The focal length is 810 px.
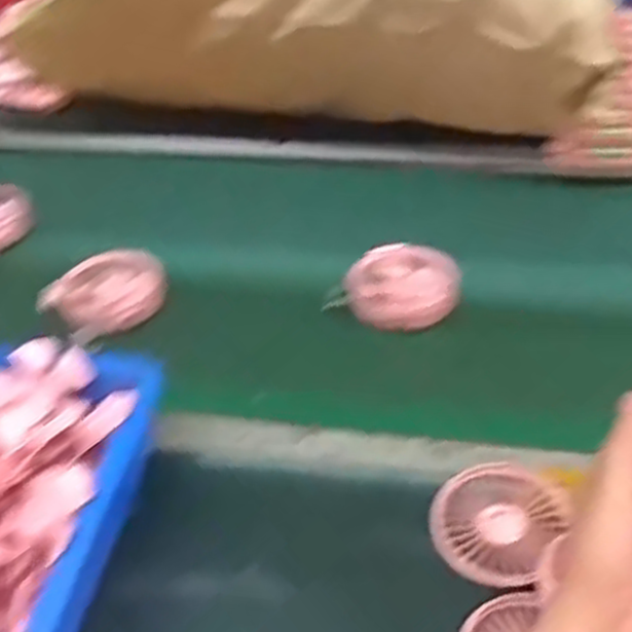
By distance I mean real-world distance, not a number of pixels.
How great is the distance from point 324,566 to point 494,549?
11.2 centimetres

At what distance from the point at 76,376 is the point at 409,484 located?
250 millimetres

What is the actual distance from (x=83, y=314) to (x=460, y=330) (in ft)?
1.106

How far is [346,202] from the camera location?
95.1 cm

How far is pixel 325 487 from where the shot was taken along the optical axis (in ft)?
1.852

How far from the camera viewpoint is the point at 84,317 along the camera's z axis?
0.733 m

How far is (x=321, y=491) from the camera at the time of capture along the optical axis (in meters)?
0.562

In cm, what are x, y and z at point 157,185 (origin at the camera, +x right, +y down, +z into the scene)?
(-18.7, -15.4, 96.3)

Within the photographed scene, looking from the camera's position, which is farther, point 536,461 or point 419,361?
point 419,361

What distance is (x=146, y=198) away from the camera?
95.3cm

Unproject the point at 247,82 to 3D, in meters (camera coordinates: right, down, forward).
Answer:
(-0.085, -0.287, 1.005)

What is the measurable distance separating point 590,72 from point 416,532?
0.510 meters

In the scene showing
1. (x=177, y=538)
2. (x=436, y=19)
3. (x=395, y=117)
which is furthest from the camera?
(x=395, y=117)

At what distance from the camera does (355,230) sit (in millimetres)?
935

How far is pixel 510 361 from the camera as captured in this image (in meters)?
0.678

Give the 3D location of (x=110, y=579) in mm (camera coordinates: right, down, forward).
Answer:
(-133, 170, 520)

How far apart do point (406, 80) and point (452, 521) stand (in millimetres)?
544

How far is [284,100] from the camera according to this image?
994 mm

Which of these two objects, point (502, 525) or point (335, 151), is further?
point (335, 151)

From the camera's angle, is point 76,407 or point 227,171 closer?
point 76,407

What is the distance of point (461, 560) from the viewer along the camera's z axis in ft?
1.725

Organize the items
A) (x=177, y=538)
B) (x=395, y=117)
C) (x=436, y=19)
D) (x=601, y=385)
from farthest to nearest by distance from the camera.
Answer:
(x=395, y=117), (x=436, y=19), (x=601, y=385), (x=177, y=538)

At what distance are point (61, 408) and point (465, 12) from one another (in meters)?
0.560
